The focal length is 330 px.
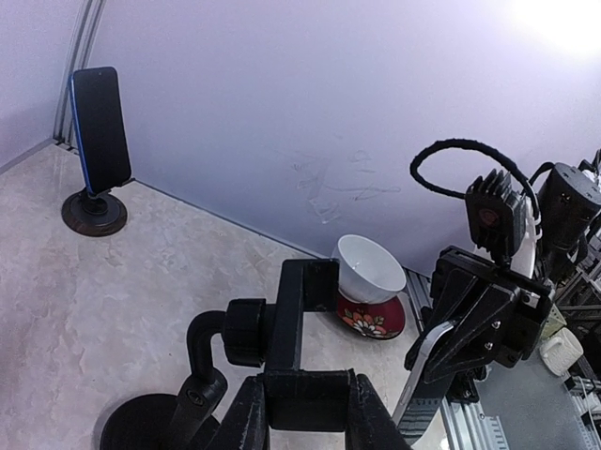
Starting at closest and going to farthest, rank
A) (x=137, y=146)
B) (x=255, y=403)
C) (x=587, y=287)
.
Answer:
(x=255, y=403) → (x=137, y=146) → (x=587, y=287)

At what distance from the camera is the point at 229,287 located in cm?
41.2

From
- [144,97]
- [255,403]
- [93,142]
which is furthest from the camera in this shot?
[144,97]

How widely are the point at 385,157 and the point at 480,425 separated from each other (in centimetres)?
46.5

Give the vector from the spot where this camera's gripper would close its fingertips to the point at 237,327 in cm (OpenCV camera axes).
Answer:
(-2.4, -1.5, 1.6)

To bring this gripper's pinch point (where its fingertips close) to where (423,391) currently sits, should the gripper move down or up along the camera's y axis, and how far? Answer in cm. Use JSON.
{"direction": "down", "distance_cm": 6.4}

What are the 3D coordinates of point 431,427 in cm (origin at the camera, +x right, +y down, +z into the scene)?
(16.9, 26.4, 35.3)

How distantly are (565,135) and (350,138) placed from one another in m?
0.45

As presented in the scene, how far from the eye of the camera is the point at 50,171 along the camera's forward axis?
0.40 meters

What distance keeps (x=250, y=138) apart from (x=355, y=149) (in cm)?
17.8

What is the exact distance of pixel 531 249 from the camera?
194 mm

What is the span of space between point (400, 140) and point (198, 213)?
0.35 metres

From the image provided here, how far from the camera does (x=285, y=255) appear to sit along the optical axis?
1.723 feet

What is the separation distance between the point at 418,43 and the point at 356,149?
20.9 cm

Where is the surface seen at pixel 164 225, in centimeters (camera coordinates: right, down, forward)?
(-19.4, 0.0, 44.5)

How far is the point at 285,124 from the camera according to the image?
1.723ft

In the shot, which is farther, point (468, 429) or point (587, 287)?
point (587, 287)

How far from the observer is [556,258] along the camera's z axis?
0.24 meters

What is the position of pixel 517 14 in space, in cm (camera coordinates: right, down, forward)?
(36.7, -35.8, 39.7)

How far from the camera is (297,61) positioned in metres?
0.47

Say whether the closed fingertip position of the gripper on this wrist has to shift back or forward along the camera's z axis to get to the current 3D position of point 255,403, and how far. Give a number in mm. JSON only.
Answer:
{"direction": "back", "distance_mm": 20}

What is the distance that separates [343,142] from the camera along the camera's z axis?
1.774 feet

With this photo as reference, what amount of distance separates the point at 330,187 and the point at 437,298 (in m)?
0.36

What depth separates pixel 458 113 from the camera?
0.51 m

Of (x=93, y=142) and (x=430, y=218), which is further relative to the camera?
(x=430, y=218)

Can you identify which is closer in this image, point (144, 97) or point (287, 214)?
point (144, 97)

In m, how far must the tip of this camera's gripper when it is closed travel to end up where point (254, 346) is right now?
0.03
